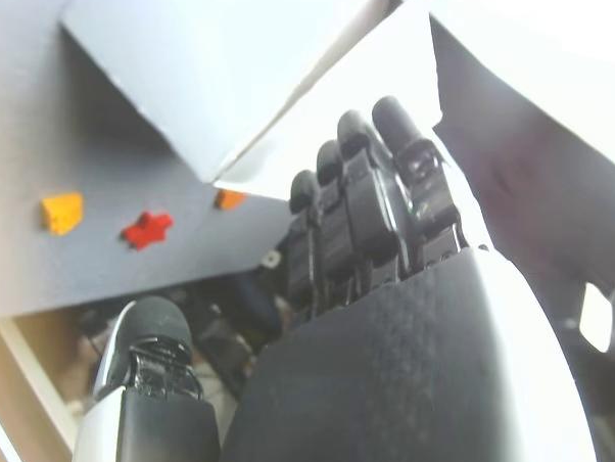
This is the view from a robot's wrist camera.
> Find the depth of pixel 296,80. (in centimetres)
Approx. 16.2 cm.
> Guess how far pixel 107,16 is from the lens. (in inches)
Approx. 8.2 in.
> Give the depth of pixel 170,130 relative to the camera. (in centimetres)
Approx. 19.0 cm.
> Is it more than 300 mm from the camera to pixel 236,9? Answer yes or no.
No.
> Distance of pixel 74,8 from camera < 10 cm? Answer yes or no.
No.
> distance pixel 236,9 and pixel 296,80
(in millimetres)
Approx. 52 mm.
